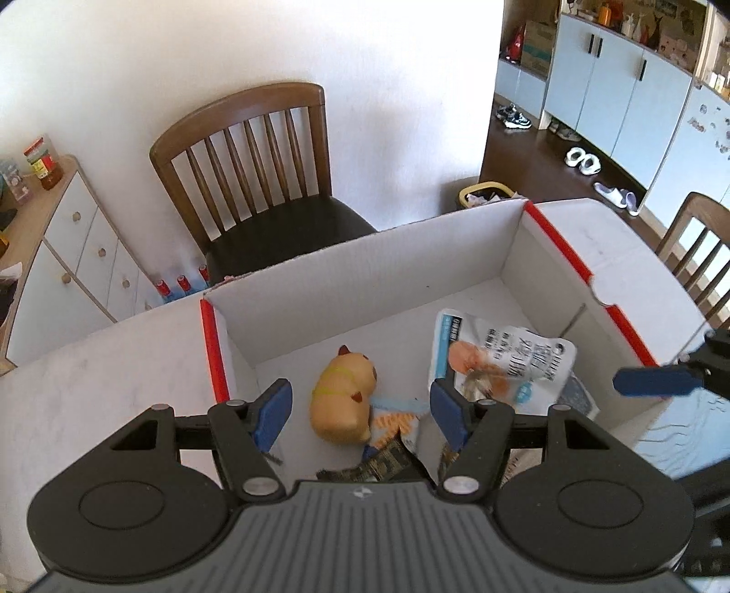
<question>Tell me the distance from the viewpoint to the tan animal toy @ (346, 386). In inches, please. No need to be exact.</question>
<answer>around 10 in</answer>
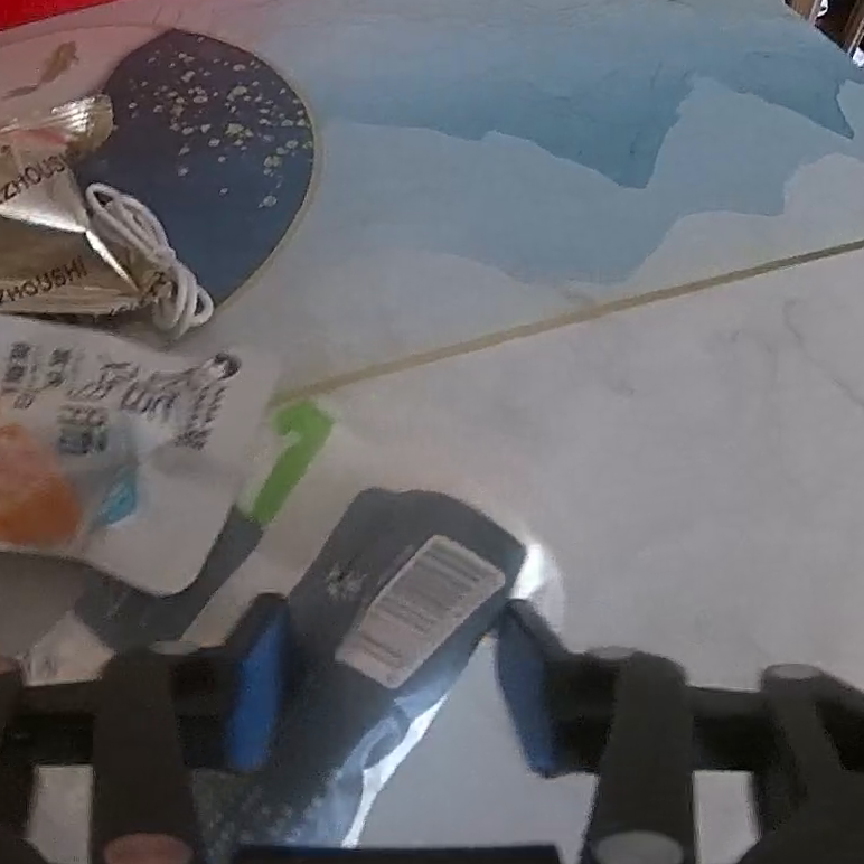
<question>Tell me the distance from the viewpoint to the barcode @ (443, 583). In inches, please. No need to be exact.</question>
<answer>around 6 in</answer>
